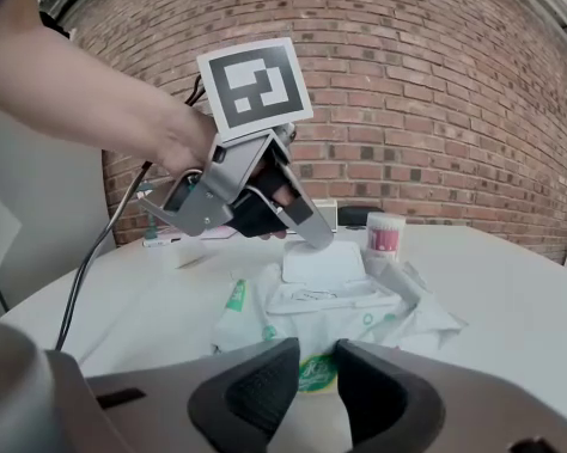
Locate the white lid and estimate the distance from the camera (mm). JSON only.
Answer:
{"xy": [321, 265], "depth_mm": 159}

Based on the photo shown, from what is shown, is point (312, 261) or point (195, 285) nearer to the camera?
point (312, 261)

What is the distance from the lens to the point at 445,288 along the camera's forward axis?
0.529 ft

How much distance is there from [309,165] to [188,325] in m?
0.519

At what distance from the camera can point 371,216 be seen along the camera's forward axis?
0.237 metres

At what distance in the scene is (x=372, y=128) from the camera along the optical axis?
498 millimetres

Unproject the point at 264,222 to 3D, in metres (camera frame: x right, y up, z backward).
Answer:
(-0.019, 0.004, -0.189)

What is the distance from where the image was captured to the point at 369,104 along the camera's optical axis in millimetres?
483

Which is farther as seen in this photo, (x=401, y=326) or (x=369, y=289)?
(x=369, y=289)

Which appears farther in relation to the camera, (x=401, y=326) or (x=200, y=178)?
(x=200, y=178)

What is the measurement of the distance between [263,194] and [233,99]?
0.234 feet

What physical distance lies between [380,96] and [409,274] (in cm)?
60.3

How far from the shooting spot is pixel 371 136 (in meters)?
0.505

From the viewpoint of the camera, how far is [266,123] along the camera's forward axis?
11.4cm

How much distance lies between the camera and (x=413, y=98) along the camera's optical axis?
45.0cm

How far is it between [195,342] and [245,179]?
14.2cm

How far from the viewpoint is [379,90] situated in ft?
1.528

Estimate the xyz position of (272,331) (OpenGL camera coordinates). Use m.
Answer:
(-0.010, -0.072, -0.113)
